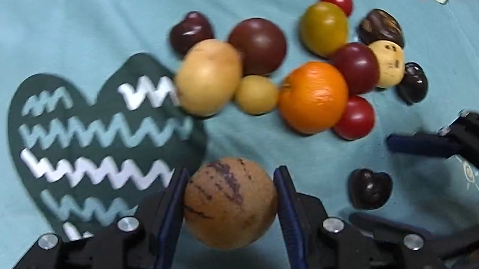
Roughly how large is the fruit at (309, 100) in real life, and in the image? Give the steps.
Real size ~ 4.5 cm
Edge pixels: (286, 122), (340, 73)
Size in the image = sqrt((340 - 286)**2 + (122 - 73)**2) = 73 px
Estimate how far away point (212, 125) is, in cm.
17.3
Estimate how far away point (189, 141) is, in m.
0.167
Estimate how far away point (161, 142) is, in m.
0.164
